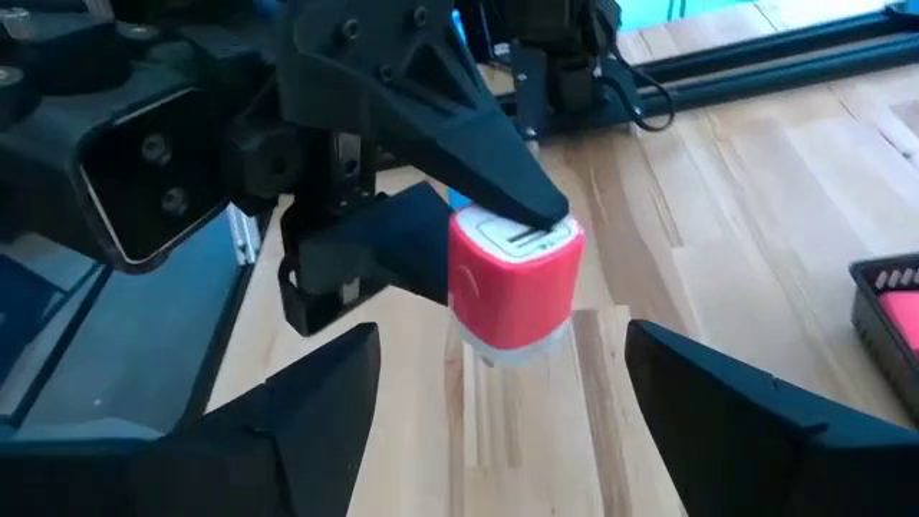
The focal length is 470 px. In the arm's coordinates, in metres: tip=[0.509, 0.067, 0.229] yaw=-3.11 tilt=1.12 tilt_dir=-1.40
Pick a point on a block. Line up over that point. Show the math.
Block: pixel (513, 273)
Where the gripper would land: (521, 356)
Offset right in the image ~ 0.002 m
Offset up in the image ~ 0.011 m
Image right, in the arm's axes = (cos(yaw), sin(yaw)) = (cos(-3.11), sin(-3.11)) = (-1.000, -0.032)
Image up, in the arm's axes = (-sin(yaw), cos(yaw)) = (0.032, -1.000)
Move = offset right * image right + offset up * image up = 0.002 * (-1.000, -0.032) + 0.011 * (0.032, -1.000) = (-0.002, -0.011) m
Goal = tip + move = (0.509, 0.067) + (-0.002, -0.011) = (0.507, 0.056) m
Length of the move = sqrt((-0.002)**2 + (-0.011)**2) = 0.011 m
Lined up before the move (within 0.02 m)? 0.011 < 0.02, so yes
